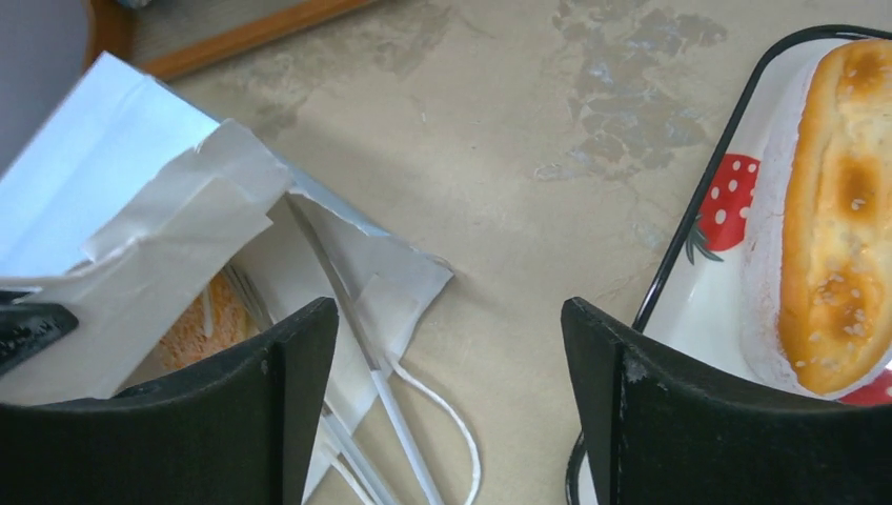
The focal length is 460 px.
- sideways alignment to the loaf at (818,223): right: 0.186 m
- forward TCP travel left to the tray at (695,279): 0.080 m
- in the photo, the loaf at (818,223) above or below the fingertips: above
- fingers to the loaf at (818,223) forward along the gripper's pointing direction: 0.074 m
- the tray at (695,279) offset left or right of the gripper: right: 0.147 m
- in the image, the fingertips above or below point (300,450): above
